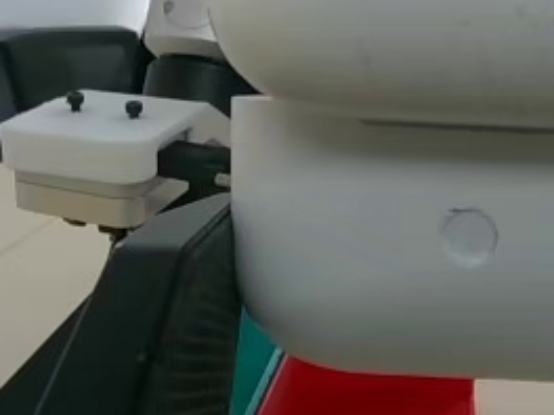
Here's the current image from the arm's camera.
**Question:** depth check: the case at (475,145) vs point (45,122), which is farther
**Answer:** Point (45,122).

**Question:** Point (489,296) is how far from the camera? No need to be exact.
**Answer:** It's about 8 cm away.

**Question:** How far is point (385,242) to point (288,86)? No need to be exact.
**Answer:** I get 2 cm.

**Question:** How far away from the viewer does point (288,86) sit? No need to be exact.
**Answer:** That's 8 cm.

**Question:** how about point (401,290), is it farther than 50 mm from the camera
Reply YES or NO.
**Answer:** YES

